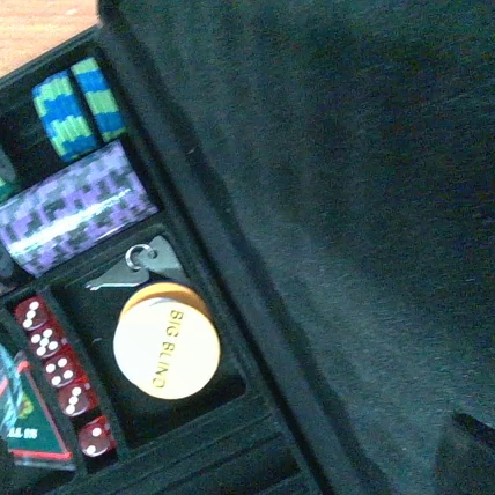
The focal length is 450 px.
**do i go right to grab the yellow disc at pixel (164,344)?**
No

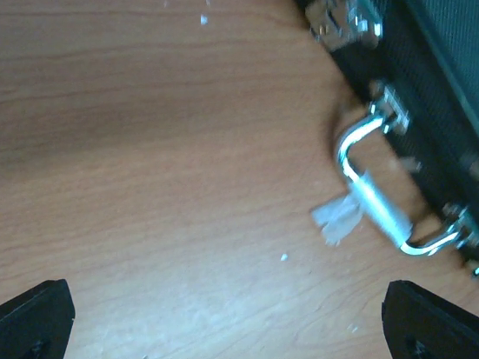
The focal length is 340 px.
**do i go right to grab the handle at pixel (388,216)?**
Yes

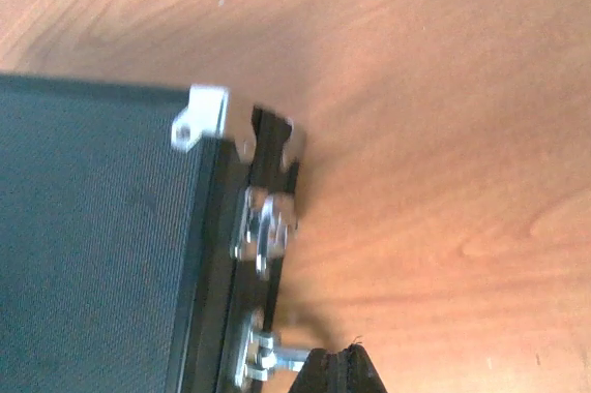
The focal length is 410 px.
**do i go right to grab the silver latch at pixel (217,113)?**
No

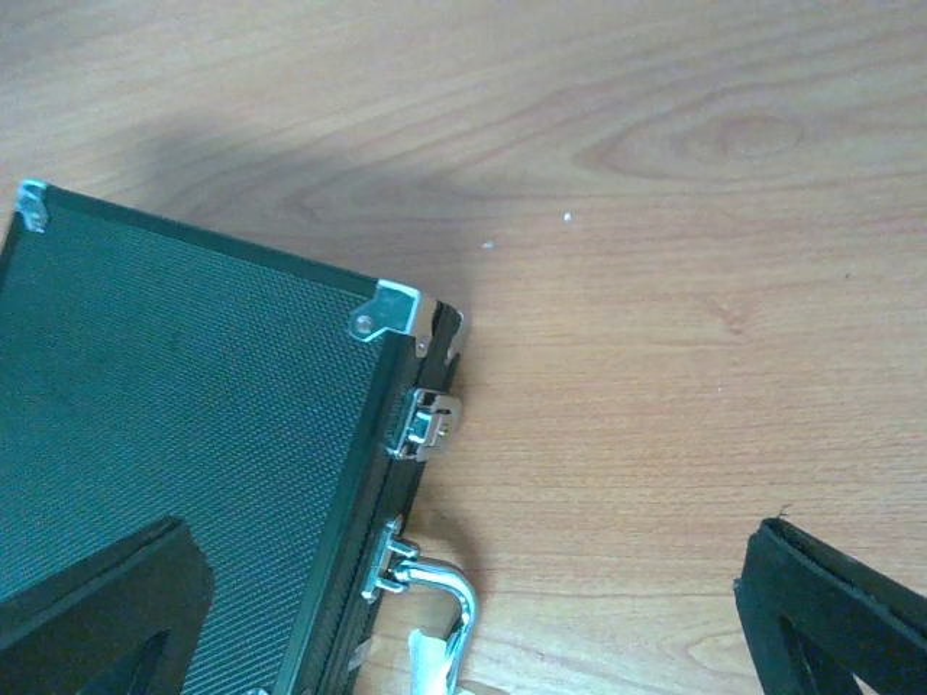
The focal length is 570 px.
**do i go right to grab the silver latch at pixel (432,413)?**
No

